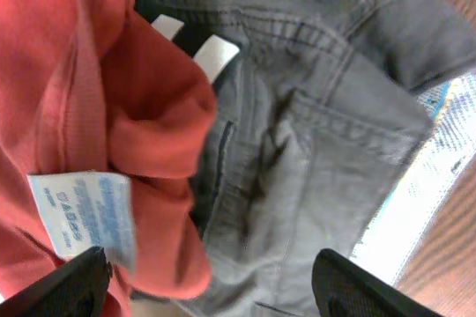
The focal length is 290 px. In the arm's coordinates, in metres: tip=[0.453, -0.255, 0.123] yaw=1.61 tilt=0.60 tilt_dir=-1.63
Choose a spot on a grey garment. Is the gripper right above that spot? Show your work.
Grey garment: pixel (321, 129)
Where the gripper would land: (284, 186)
Error right in the picture ≈ 0.014 m
Error up in the picture ≈ 0.032 m
Picture right, in the arm's axes = (cos(yaw), sin(yaw)) = (cos(1.61), sin(1.61)) = (-0.039, 0.999)
Picture up, in the arm's axes = (-sin(yaw), cos(yaw)) = (-0.999, -0.039)
Move = error right × picture right + error up × picture up = 0.014 × (-0.039, 0.999) + 0.032 × (-0.999, -0.039) = (-0.033, 0.013) m
New position = tip + move = (0.453, -0.255) + (-0.033, 0.013) = (0.420, -0.242) m
Distance to move = √((-0.033)² + 0.013²) = 0.035 m
Lined up (within 0.02 m)? 0.035 ≥ 0.02, so no
